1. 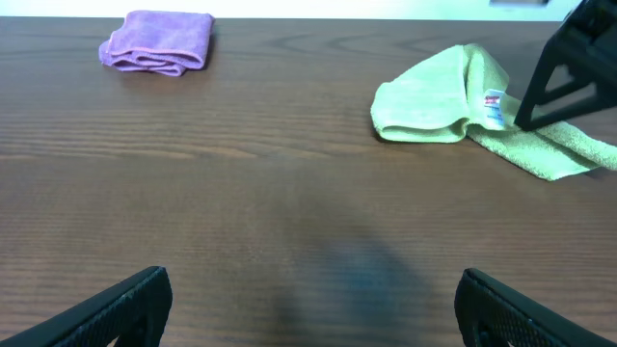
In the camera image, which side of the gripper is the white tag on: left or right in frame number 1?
right

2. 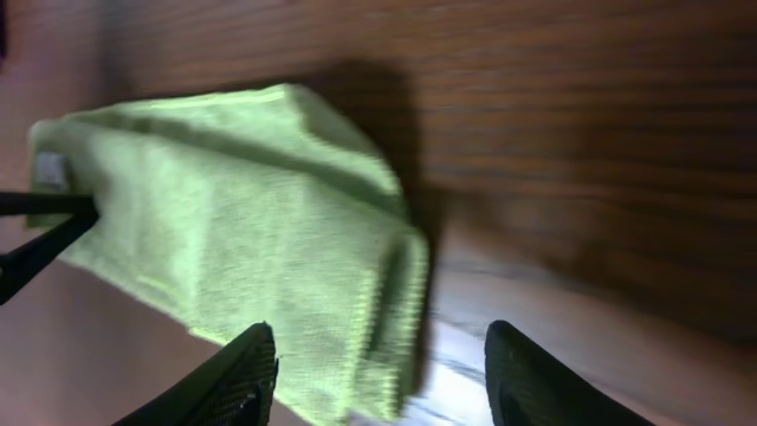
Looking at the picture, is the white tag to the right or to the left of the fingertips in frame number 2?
left

